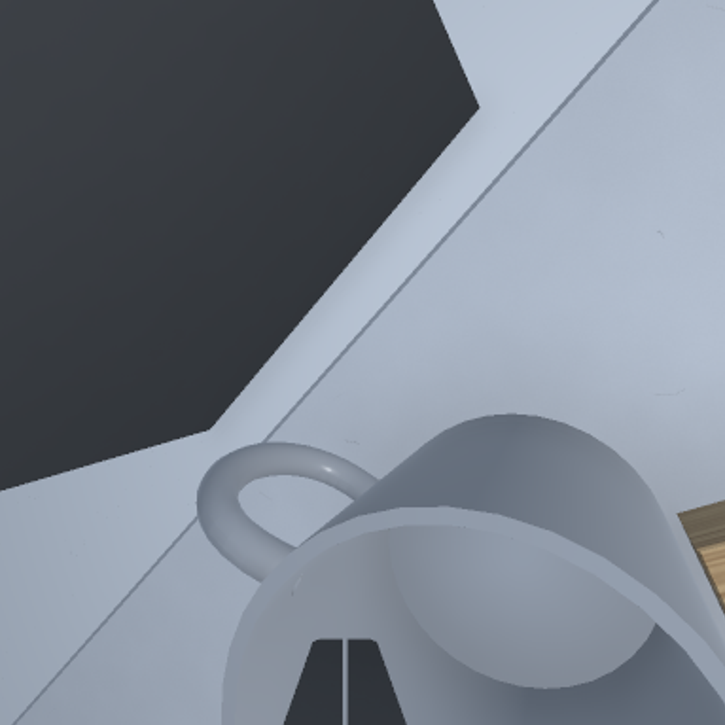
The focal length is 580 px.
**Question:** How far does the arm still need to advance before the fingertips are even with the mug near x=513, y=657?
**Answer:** Approximately 8.9 centimetres

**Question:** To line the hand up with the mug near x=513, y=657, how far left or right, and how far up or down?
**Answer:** 5.5 centimetres to the right and 6.0 centimetres down

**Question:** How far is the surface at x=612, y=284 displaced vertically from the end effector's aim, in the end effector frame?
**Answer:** 6.0 centimetres up

